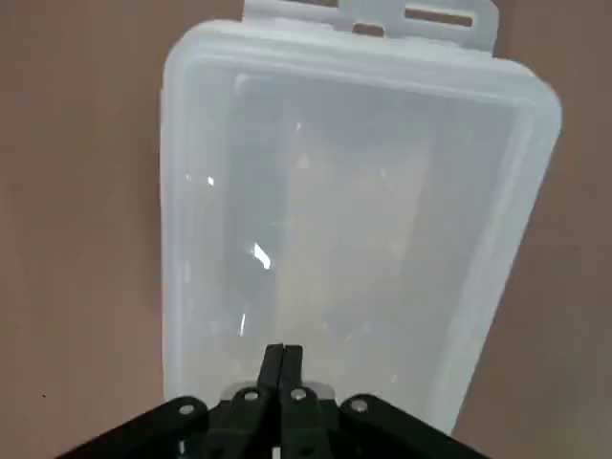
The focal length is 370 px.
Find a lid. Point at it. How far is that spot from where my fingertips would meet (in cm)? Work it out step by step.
Where the fingertips would meet: at (286, 360), depth ≈ 15.6 cm
Lid: at (351, 177), depth ≈ 25.4 cm
Ahead = object depth - fingertip depth = 25.4 - 15.6 = 9.8 cm
Right of the fingertips ≈ 3.9 cm
Down from the fingertips ≈ -9.1 cm
Straight-line distance = √(ahead² + right² + down²) = √(9.8² + 3.9² + (-9.1)²) = 13.9 cm
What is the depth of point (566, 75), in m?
0.240
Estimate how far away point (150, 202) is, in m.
0.286
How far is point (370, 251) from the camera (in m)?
0.272
